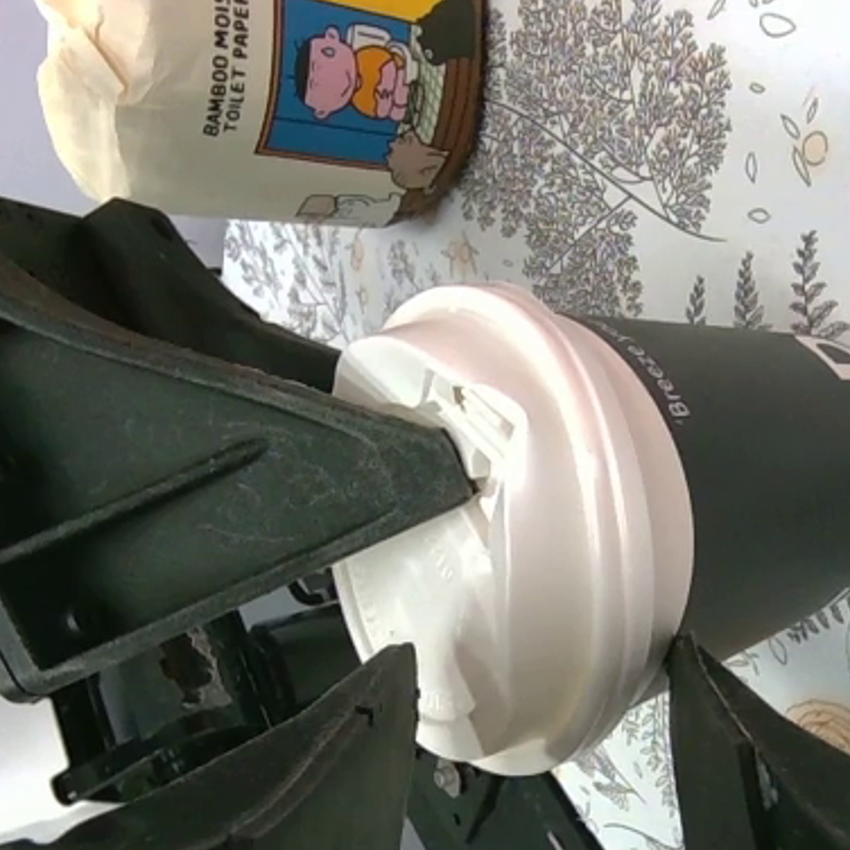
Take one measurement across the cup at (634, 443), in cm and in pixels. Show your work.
Real span: about 11.5 cm
Edge pixels: (347, 616), (806, 340)
Span in the image = sqrt((806 - 347)^2 + (616 - 340)^2) = 536 px
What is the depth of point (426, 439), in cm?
14.9
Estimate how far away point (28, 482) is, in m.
0.16
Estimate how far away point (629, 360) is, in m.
0.15
